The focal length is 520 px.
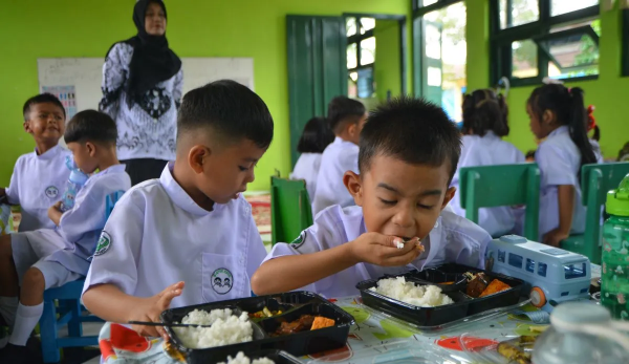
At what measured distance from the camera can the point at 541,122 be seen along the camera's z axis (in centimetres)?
288

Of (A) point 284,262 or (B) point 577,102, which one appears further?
(B) point 577,102

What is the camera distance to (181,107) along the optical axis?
135 centimetres

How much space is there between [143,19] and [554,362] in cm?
292

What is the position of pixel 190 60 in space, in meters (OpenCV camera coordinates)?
(-1.74, -1.70, 7.23)

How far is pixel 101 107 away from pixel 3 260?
3.18ft

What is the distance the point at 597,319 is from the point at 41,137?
3.14 metres

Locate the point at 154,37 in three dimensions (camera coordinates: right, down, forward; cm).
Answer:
(-93, -84, 300)

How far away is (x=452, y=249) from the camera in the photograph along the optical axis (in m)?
1.25

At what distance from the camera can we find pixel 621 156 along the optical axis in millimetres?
3504

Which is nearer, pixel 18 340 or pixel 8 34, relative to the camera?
pixel 18 340

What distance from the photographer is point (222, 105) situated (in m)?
1.29

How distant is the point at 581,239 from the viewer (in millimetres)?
2562

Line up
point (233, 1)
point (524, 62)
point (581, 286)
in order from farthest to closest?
point (233, 1) > point (524, 62) > point (581, 286)

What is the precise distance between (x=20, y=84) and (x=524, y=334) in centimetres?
740

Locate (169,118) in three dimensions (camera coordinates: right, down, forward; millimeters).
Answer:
(-853, -376, 3033)

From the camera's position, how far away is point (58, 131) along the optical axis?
3.06 m

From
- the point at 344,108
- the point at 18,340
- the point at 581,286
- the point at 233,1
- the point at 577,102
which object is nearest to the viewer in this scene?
the point at 581,286

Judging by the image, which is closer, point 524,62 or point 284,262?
point 284,262

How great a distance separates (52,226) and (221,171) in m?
1.96

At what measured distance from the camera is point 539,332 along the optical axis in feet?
2.65

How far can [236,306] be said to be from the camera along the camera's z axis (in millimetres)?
872

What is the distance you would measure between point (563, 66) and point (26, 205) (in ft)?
16.5
